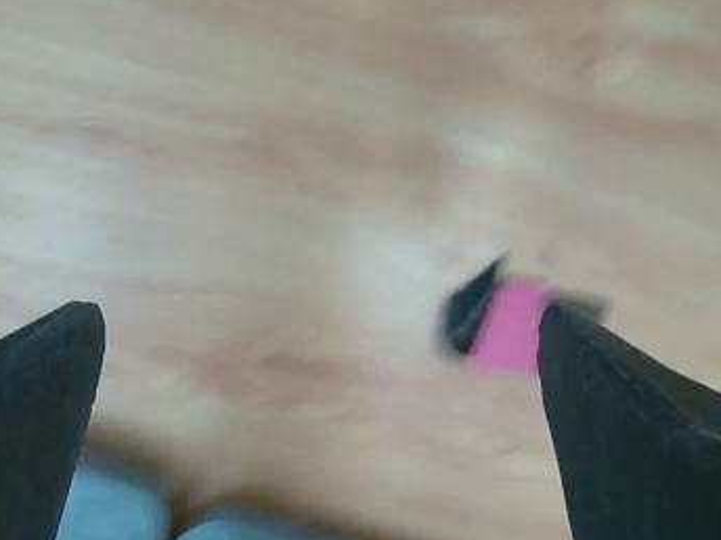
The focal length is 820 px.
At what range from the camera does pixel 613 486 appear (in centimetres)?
11.1

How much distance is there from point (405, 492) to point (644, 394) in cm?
24.7

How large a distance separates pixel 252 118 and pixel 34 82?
8.1 centimetres

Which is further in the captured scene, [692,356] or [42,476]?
[692,356]

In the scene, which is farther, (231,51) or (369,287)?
(369,287)

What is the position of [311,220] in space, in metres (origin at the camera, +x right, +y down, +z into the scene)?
(-0.019, -0.019, 0.308)

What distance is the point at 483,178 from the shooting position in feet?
1.000

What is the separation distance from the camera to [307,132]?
29.9 cm

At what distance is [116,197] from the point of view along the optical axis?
0.997 feet

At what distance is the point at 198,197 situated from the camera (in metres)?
0.305

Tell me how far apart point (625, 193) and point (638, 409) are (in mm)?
221

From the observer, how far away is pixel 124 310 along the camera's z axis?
315 mm

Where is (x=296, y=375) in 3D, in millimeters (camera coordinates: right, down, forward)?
(-25, 41, 323)

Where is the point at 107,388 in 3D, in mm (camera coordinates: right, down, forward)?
(-99, 46, 323)

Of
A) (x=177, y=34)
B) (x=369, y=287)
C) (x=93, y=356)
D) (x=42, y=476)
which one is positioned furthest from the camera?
(x=369, y=287)

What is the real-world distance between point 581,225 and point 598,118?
4.1 centimetres

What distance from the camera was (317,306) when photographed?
316mm

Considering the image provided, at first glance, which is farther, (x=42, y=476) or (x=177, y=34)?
(x=177, y=34)

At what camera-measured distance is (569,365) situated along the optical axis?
0.435 ft

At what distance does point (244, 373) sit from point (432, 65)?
13.9cm

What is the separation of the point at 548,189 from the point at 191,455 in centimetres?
17.5

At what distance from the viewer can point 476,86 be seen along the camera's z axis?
29.6cm

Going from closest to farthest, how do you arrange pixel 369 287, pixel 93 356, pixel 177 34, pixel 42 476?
pixel 42 476 < pixel 93 356 < pixel 177 34 < pixel 369 287
